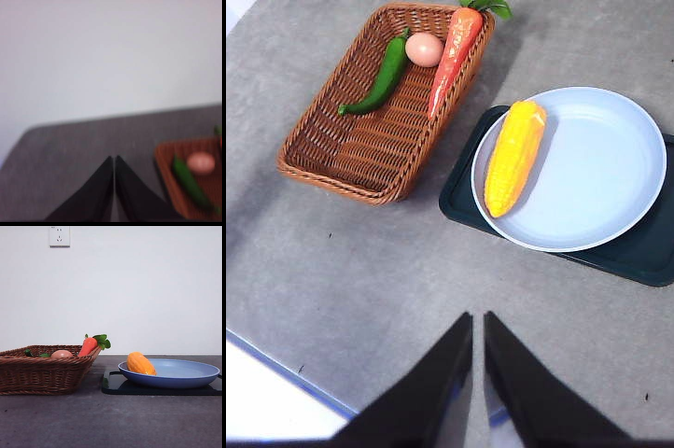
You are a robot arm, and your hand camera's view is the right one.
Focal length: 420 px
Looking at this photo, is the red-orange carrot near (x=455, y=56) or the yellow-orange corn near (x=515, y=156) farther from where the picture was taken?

red-orange carrot

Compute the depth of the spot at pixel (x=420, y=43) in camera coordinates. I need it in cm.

55.8

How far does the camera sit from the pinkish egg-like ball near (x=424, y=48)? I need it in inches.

21.9

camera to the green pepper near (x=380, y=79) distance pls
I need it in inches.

22.4

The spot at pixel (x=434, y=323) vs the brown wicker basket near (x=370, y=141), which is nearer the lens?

spot at pixel (x=434, y=323)

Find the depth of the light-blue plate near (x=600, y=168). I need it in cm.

43.8

